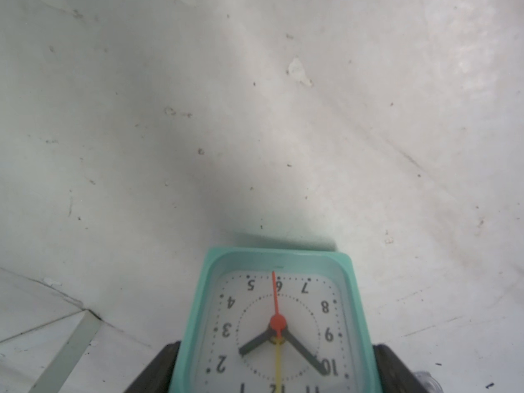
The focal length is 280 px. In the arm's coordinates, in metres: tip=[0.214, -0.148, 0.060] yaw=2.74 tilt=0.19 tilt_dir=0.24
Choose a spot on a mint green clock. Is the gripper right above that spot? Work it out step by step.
Mint green clock: pixel (276, 385)
Where the gripper would land: (294, 258)
Gap right in the image ≈ 0.001 m
Gap up in the image ≈ 0.011 m (measured in the arm's xy plane; from this camera angle, the point appears below the landing spot)
Image right, in the arm's axes = (cos(yaw), sin(yaw)) = (cos(2.74), sin(2.74)) = (-0.920, 0.391)
Image up, in the arm's axes = (-sin(yaw), cos(yaw)) = (-0.391, -0.920)
Move = gap right · image right + gap up · image up = 0.001 · (-0.920, 0.391) + 0.011 · (-0.391, -0.920) = (-0.005, -0.010) m
Target = tip + move = (0.214, -0.148) + (-0.005, -0.010) = (0.209, -0.158) m
Length of the move = √((-0.005)² + (-0.010)²) = 0.011 m
Lined up (within 0.02 m)? 0.011 < 0.02, so yes
